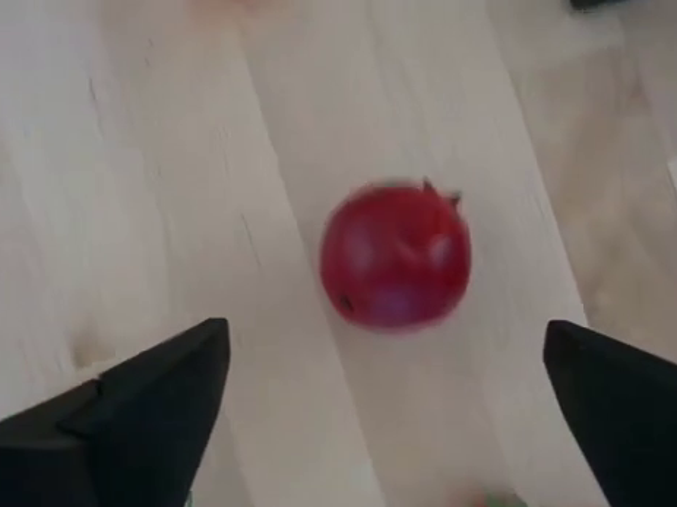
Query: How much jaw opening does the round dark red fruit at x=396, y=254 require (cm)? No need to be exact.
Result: approx. 5 centimeters
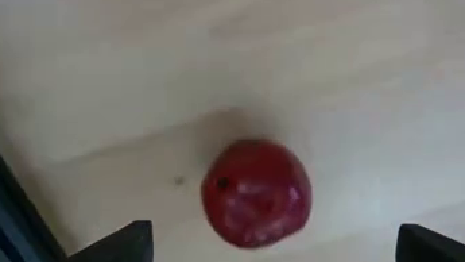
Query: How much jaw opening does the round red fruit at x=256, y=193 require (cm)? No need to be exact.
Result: approx. 5 centimeters
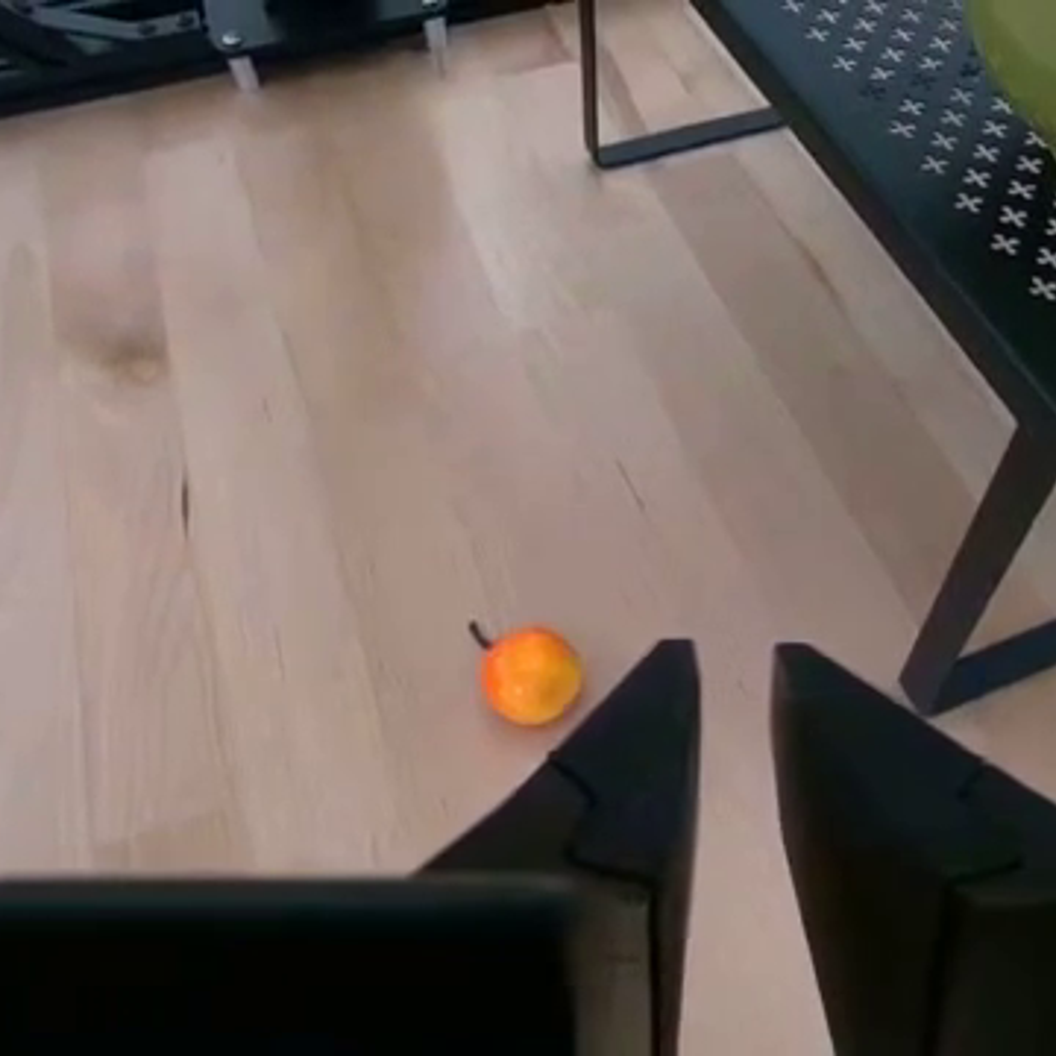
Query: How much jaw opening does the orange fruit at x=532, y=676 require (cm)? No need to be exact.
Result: approx. 3 centimeters
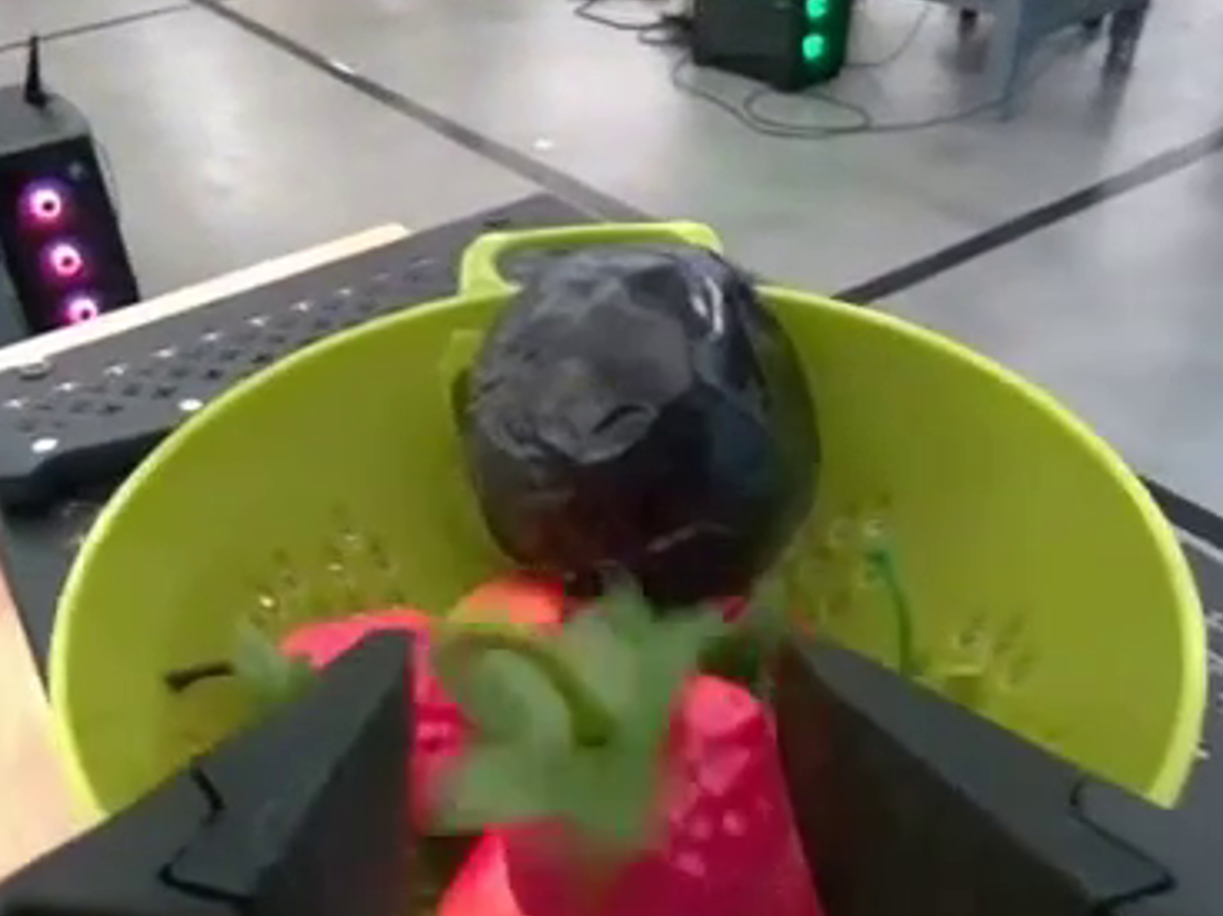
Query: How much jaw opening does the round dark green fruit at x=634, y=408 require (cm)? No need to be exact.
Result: approx. 6 centimeters
